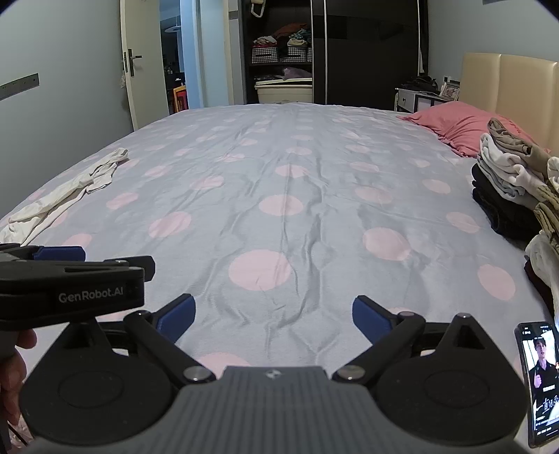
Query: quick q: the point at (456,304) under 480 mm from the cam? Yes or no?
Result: yes
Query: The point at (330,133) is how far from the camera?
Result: 852 mm, roughly.
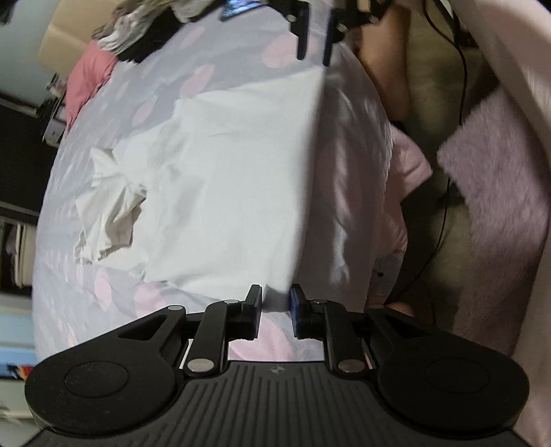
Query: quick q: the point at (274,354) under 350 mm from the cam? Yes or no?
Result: yes
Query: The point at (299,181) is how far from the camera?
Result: 168 mm, roughly.
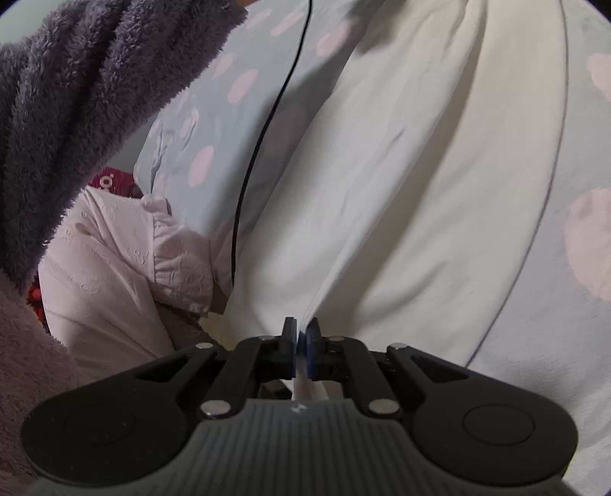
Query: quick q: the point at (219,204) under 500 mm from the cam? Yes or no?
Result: yes
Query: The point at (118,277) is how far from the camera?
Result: 331 mm, roughly.
